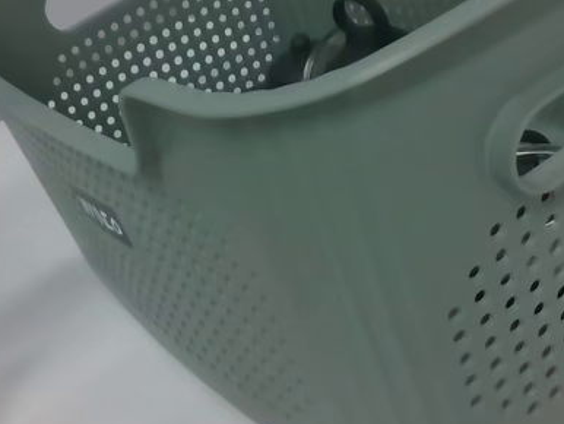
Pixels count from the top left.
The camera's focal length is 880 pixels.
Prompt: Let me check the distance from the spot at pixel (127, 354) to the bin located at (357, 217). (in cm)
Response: About 26.8 centimetres apart.

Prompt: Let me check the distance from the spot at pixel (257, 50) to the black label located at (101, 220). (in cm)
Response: About 23.4 centimetres apart.

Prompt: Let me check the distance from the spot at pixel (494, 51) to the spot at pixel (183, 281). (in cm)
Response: About 16.0 centimetres apart.

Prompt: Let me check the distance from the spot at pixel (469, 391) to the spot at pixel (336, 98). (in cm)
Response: About 12.4 centimetres apart.

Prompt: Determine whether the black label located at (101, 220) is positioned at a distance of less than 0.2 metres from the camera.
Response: no

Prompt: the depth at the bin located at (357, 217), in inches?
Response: Its depth is about 9.4 inches.

